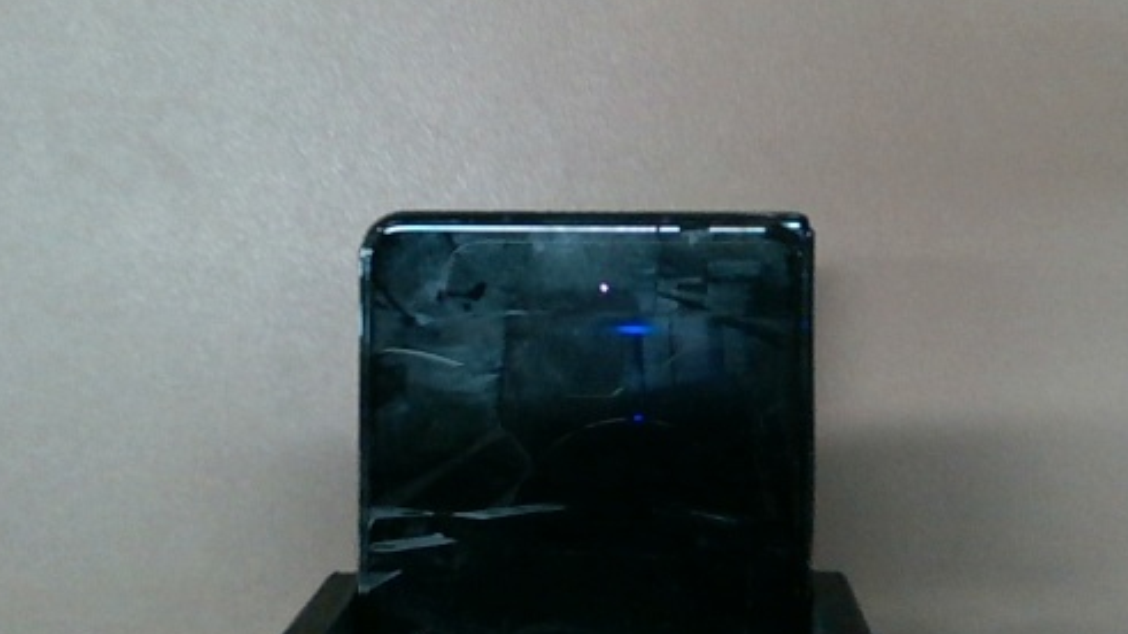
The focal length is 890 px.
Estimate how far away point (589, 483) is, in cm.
13.0
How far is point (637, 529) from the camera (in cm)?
13.0
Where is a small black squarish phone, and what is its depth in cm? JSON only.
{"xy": [584, 508], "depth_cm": 13.0}
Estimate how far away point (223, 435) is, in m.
0.161
